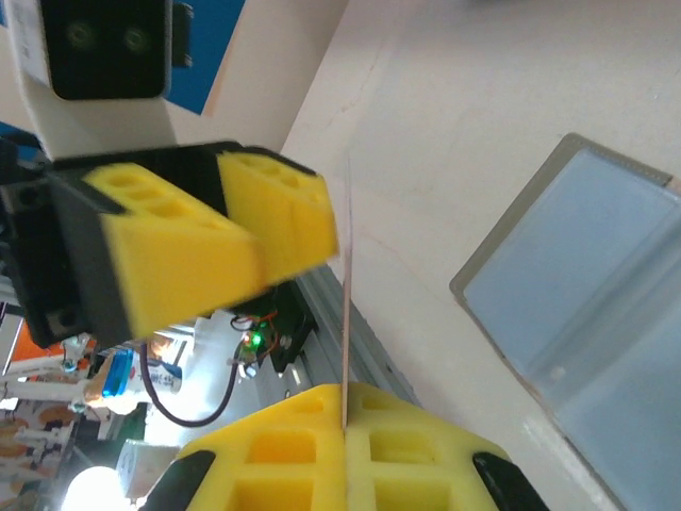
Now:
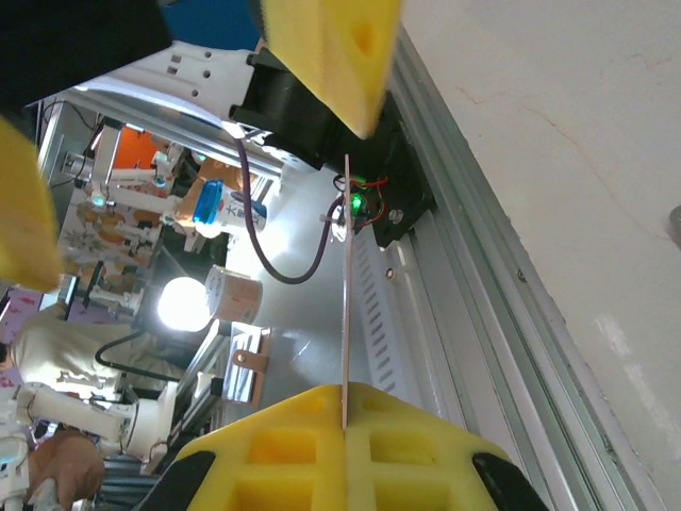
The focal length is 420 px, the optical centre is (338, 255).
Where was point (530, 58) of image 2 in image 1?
[360, 200]
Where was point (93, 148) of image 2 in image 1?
out of view
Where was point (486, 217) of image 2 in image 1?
[351, 323]
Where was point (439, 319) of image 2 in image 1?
hidden
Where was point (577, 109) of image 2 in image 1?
[392, 229]
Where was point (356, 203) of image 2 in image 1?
[256, 341]
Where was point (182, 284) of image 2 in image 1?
[89, 475]
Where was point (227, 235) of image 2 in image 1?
[145, 406]
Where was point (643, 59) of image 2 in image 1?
[419, 190]
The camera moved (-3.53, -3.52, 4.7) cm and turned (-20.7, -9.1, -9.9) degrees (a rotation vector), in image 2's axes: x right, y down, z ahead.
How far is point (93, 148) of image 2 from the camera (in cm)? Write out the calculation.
Same point in image 1: out of view, so can't triangulate
Estimated depth ≈ 83.6 cm
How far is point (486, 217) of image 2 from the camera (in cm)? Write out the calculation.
Same point in image 1: (351, 323)
Lens distortion: small
With the camera's turn undone = (351, 323) rotated by (20.7, 9.1, 9.9) degrees = (421, 177)
Disparity in x = 421 − 486 = -65 px
Pixels from centre = 421 − 338 = 83 px
Depth = (focal length × move right − pixels from centre × move ahead) ÷ disparity = (420 × (-3.53) − 83 × 4.7) ÷ (-65) = (-1482.6 − 390.1) ÷ (-65) = -1872.7 ÷ (-65) = 28.8 cm
